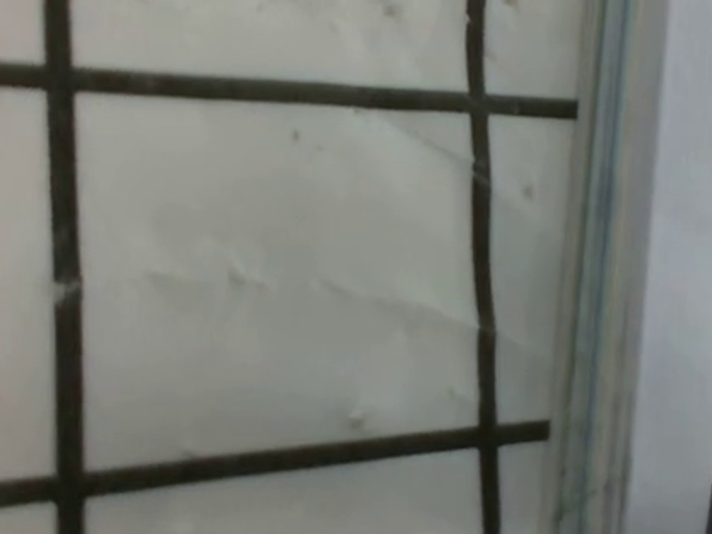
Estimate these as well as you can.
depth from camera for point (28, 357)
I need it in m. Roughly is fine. 0.13 m
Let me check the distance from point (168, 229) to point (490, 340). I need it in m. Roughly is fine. 0.05 m
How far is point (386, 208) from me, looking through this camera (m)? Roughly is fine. 0.15 m
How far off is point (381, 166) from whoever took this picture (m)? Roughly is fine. 0.15 m
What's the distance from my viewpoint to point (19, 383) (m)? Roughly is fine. 0.13 m
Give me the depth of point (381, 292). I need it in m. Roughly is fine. 0.15 m
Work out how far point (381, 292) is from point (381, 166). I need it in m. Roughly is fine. 0.02 m
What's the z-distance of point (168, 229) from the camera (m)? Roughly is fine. 0.14 m
